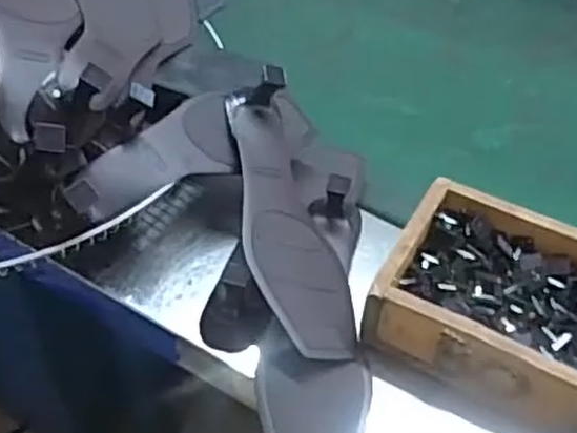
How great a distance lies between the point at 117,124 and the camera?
1.900 feet

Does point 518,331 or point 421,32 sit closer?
point 518,331

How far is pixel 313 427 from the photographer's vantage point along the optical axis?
529 mm

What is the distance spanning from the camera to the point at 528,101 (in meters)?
0.828

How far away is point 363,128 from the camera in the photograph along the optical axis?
2.604 ft

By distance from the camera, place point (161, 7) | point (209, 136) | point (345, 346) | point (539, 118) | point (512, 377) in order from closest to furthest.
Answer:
point (512, 377) < point (345, 346) < point (209, 136) < point (161, 7) < point (539, 118)

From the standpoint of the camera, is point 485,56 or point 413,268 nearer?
point 413,268

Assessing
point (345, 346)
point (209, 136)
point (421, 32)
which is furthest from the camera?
point (421, 32)

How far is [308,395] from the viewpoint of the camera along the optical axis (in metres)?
0.541

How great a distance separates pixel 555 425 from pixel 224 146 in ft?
1.091

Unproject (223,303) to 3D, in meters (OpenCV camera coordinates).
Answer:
(-0.049, 0.066, 0.575)

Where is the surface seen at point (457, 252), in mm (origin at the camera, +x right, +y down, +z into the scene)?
(139, 30, 601)

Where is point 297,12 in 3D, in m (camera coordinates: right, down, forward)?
(0.012, -0.262, 0.934)

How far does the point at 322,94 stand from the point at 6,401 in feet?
2.739

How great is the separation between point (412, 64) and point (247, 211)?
1.276 ft

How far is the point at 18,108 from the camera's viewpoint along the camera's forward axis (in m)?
0.549

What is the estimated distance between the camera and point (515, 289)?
22.88 inches

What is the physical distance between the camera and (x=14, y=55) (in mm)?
556

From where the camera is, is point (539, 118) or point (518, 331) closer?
point (518, 331)

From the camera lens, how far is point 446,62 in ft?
2.886

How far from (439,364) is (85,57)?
0.364 m

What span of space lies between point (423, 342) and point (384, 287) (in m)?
0.048

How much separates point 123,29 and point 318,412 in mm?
360
